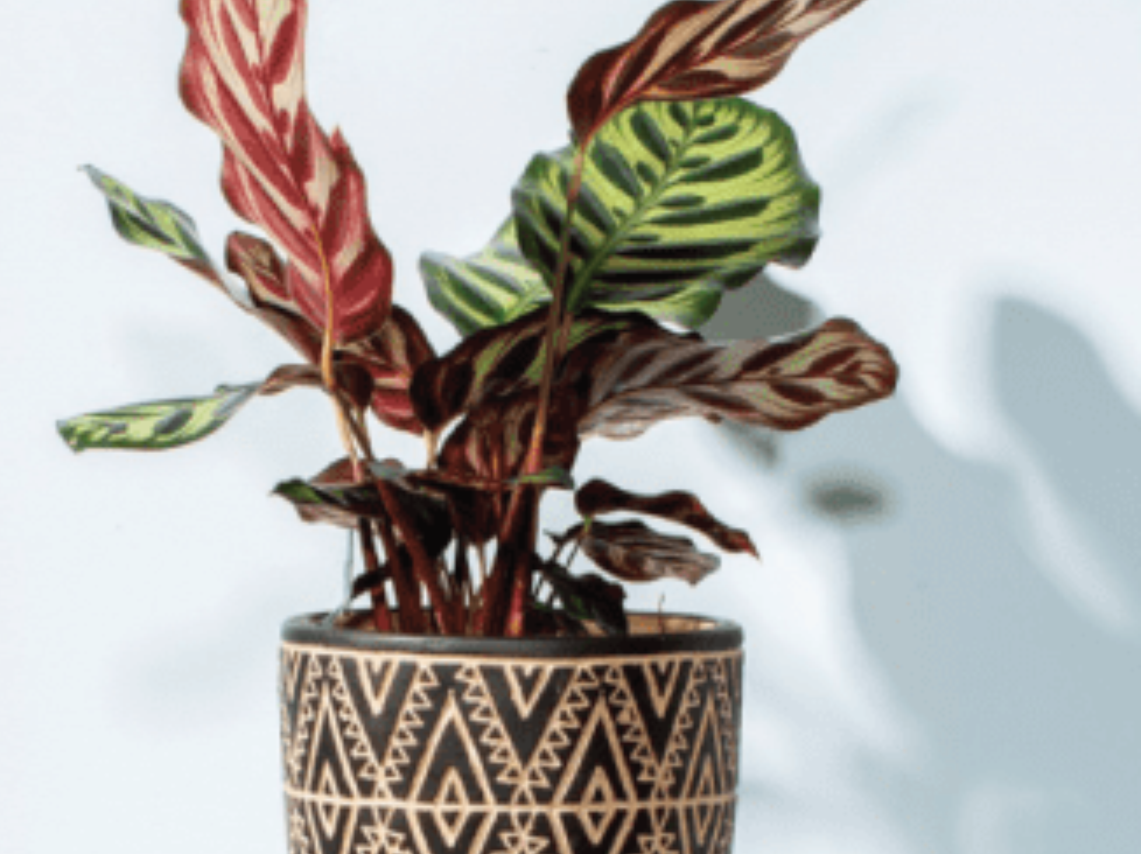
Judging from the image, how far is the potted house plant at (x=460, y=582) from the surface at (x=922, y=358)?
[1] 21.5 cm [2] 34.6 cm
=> 1
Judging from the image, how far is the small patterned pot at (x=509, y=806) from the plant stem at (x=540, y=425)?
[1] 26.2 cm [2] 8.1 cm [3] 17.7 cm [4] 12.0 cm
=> 4
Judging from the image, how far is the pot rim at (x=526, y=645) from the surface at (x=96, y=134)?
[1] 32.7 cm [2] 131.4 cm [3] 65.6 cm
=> 1
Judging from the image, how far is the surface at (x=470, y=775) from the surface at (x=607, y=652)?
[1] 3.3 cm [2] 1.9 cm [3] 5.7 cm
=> 3
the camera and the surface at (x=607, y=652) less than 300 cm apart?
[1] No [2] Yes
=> 2
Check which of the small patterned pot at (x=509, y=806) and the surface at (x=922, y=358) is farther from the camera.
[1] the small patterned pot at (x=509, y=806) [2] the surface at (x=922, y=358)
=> 2
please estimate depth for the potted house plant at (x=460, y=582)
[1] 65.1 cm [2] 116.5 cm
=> 2
